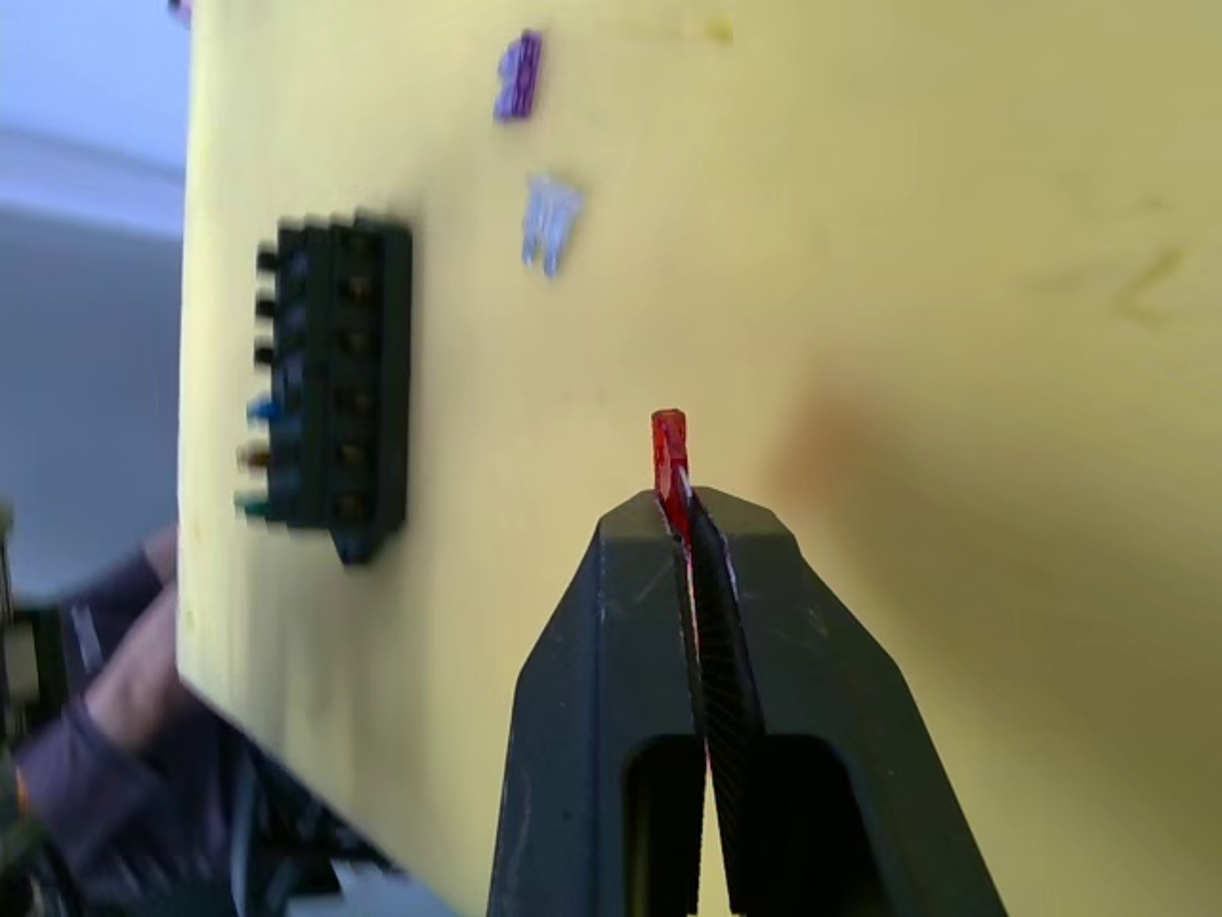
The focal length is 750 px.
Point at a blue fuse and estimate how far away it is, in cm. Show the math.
Pixel: (554, 209)
Endpoints: (528, 264), (560, 184)
Size in the image = sqrt((560 - 528)**2 + (264 - 184)**2) = 86 px
Real size ~ 1.9 cm
Depth = focal length * real size / size in the image = 750 * 1.9 / 86 = 16.6 cm
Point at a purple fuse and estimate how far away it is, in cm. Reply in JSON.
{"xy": [520, 65], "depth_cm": 17.0}
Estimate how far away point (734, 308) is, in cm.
11.9
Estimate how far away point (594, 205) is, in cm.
14.9
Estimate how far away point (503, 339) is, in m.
0.178
